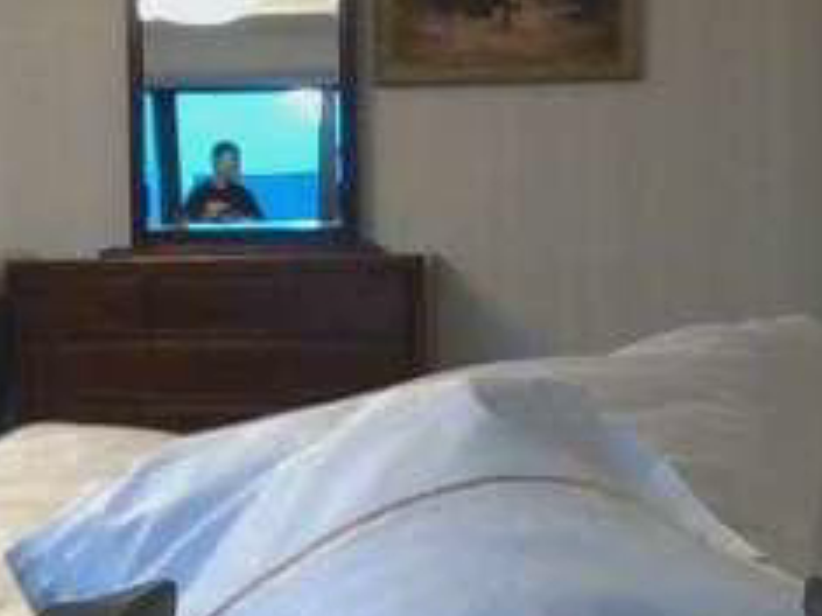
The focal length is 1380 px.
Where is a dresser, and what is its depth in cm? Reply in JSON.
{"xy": [176, 341], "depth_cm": 365.0}
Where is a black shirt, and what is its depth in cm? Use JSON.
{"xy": [215, 201], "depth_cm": 407.0}
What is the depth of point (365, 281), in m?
3.60
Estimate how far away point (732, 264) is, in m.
3.98
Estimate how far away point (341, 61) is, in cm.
401.9
